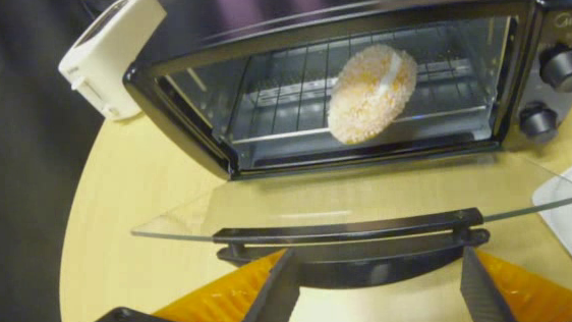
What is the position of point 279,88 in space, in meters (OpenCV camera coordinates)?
(-0.010, -0.091, 0.363)

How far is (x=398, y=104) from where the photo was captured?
0.764 ft

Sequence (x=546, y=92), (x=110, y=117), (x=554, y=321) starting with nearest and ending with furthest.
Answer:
(x=554, y=321), (x=546, y=92), (x=110, y=117)

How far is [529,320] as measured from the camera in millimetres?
69

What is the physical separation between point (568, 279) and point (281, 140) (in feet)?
1.027

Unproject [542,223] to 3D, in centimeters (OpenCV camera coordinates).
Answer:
(22.0, 7.2, 22.6)

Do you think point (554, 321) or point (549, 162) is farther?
point (549, 162)

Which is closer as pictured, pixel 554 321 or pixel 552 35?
pixel 554 321

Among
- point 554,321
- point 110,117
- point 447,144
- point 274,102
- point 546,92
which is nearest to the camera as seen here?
point 554,321

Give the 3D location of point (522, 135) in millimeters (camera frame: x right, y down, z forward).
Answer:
(202, -23, 234)

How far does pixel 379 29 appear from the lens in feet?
0.554

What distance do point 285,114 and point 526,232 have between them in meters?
0.268

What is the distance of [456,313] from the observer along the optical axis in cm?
22.0

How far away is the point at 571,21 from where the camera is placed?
0.415 feet

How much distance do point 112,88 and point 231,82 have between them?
0.915ft

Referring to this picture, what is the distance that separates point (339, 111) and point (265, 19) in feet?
0.313

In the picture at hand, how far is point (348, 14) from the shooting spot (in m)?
0.166

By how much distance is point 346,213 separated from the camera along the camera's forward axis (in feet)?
1.037

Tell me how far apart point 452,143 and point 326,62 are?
0.585 ft

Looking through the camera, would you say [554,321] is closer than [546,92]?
Yes

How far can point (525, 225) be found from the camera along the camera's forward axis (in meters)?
0.233

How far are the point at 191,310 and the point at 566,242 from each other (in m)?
0.285

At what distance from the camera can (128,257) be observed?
0.393 metres
